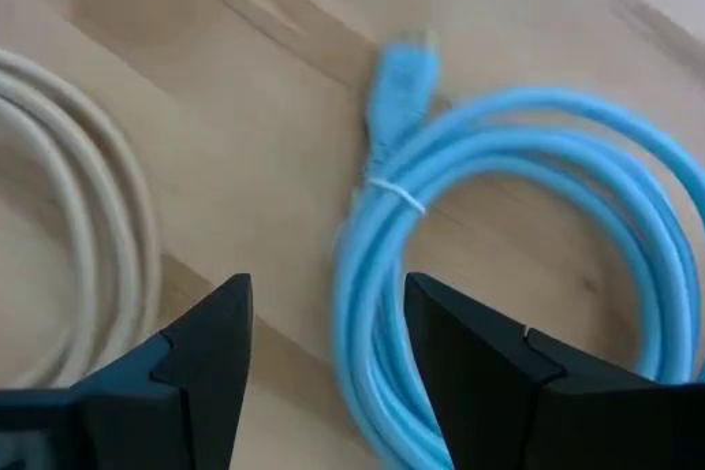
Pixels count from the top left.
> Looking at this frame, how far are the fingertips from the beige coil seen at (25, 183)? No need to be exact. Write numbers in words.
four inches
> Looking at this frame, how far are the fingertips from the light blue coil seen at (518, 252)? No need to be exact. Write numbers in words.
three inches
